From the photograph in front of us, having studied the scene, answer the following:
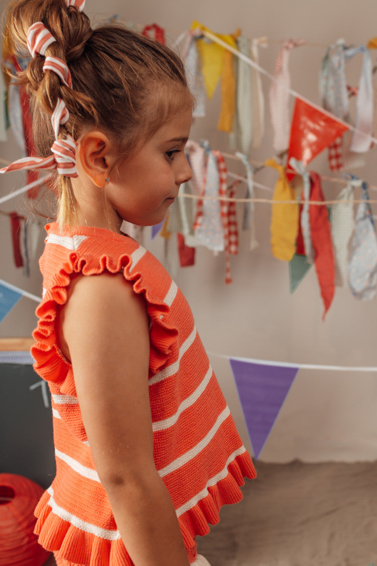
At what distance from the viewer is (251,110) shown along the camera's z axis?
178 cm

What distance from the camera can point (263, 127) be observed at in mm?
2079

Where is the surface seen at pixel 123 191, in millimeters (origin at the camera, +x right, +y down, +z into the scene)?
(-66, -93, 557)

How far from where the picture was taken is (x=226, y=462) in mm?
656

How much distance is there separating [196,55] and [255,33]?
47 centimetres

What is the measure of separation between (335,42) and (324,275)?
0.92 meters

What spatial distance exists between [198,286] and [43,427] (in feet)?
2.75

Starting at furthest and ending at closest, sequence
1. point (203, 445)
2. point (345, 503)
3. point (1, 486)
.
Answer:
point (345, 503), point (1, 486), point (203, 445)

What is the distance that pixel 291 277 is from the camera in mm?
1784

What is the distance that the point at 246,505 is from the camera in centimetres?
192

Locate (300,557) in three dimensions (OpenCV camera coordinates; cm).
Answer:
(34, 83, 166)

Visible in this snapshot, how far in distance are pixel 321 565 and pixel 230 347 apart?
862 mm

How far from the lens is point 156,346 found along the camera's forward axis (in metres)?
0.51

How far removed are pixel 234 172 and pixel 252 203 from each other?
0.24 meters

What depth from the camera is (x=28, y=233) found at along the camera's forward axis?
1.83m

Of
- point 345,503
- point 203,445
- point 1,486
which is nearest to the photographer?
point 203,445

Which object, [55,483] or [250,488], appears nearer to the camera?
[55,483]

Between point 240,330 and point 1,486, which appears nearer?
point 1,486

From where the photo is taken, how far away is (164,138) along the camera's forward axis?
0.56 m

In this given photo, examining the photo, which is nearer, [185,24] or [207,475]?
[207,475]

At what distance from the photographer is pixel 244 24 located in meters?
2.05

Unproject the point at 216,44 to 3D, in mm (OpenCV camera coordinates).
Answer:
(87, -750, 1717)

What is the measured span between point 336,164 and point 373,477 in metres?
1.17
